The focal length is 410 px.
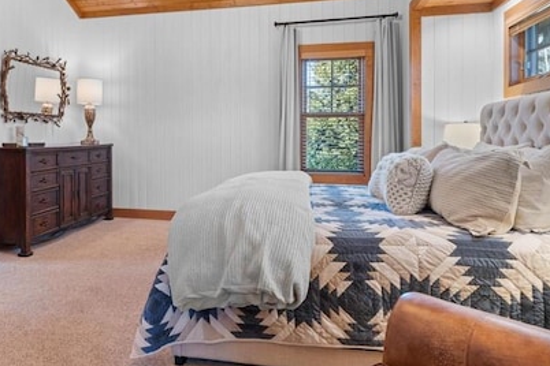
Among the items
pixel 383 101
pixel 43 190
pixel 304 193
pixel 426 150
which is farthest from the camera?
pixel 383 101

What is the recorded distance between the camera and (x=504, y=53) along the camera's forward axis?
3.57m

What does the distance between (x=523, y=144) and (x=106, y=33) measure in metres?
4.52

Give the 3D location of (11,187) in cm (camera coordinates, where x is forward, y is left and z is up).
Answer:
(339, 234, -5)

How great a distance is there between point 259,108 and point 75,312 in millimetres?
3101

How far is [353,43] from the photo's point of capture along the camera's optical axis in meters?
4.60

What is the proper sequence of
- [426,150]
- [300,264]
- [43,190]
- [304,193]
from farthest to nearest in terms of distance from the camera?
[43,190] > [426,150] > [304,193] > [300,264]

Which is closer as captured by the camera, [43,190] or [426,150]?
[426,150]

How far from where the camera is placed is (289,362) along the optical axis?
1.87m

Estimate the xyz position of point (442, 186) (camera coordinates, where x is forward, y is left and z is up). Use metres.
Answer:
(2.03, -0.74, -0.01)

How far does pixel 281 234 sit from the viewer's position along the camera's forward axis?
1.68 m

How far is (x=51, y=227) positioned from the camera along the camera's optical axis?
3716 mm

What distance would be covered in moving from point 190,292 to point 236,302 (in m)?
0.19

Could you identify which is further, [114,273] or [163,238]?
[163,238]

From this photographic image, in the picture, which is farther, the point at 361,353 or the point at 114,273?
the point at 114,273

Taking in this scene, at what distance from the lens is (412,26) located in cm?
390

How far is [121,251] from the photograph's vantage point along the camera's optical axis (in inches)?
143

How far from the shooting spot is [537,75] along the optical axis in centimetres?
314

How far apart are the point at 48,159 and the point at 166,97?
1.73 meters

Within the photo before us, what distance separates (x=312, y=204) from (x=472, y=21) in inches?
98.0

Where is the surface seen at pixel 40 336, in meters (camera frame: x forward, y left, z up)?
(2.08, 1.24, -0.81)

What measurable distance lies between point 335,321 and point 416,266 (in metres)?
0.38

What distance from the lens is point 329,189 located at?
3032mm
